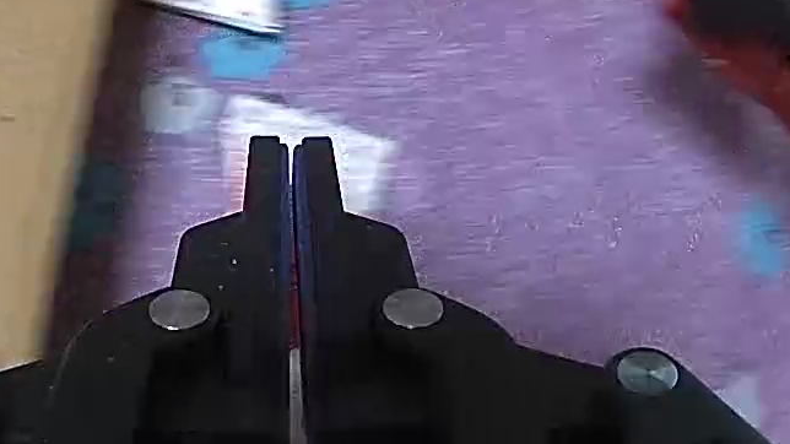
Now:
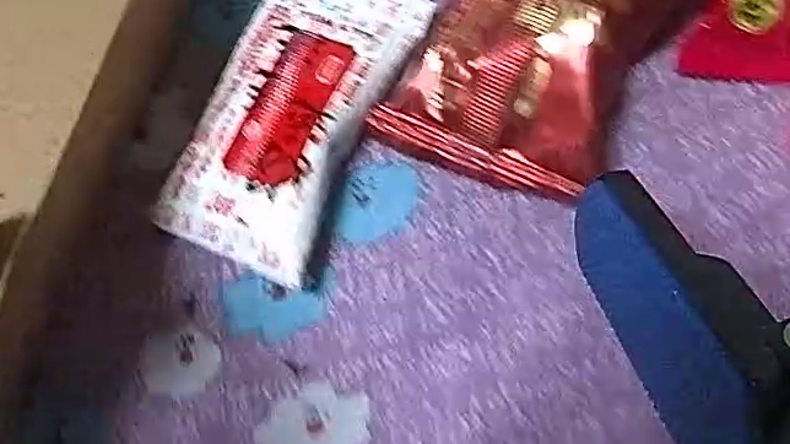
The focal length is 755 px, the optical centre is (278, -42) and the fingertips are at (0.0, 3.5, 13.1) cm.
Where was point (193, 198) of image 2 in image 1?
out of view
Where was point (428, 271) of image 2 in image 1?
[356, 24]
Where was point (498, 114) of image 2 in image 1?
out of view
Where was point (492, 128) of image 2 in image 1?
out of view
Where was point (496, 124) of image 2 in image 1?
out of view
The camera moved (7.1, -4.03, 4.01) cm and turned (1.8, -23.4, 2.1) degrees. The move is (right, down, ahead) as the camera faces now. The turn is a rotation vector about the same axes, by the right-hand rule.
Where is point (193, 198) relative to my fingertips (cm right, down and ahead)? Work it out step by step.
In image 1: out of view, so can't triangulate
Depth by eye ≈ 14.9 cm
Right of the camera ≈ -1.8 cm
Down from the camera ≈ 4.9 cm
From the fingertips = (right, down, depth) - fingertips = (-1.8, 4.9, 14.9) - (0.0, 3.5, 13.1) = (-1.8, 1.4, 1.8) cm
Would closing now pinch that exact spot? no
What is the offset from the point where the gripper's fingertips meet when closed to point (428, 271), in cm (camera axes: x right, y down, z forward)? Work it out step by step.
In image 1: (356, 24)
Lens distortion: noticeable, but triangulation still works here
Without the rotation = (356, 24) rotated by (-1.8, 23.4, -2.1) degrees = (706, 50)
Shift in x = 706 - 428 = 278 px
Pixels from centre = 706 - 278 = 428 px
Depth = (focal length × move right - pixels from centre × move ahead) / shift = (755 × 7.1 - 428 × 4.01) / 278 = (5360.5 - 1716.28) / 278 = 3644.22 / 278 = 13.1 cm
Right of the camera ≈ 2.8 cm
Down from the camera ≈ 5.9 cm
From the fingertips = (right, down, depth) - fingertips = (2.8, 5.9, 13.1) - (0.0, 3.5, 13.1) = (2.8, 2.4, 0.0) cm
Would closing now pinch that exact spot? no
